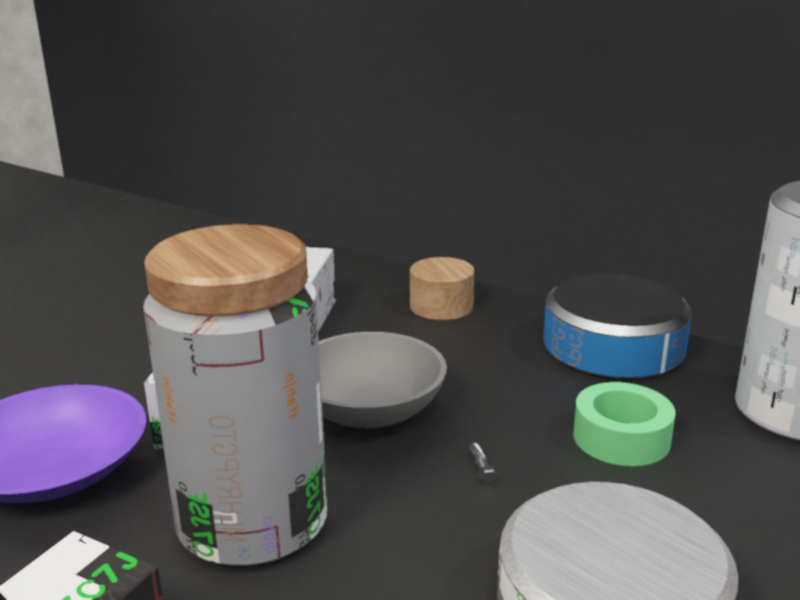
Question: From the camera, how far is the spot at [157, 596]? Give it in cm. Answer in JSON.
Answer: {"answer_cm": 31.1}

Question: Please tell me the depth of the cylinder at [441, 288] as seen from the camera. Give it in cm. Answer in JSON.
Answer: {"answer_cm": 56.2}

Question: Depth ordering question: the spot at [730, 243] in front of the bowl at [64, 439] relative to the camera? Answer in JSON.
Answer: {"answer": false}

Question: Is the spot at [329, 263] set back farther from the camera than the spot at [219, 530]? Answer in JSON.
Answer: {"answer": true}

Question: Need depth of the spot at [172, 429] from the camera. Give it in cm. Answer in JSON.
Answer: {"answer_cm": 33.4}

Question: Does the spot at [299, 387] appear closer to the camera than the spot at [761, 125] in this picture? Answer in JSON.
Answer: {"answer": true}

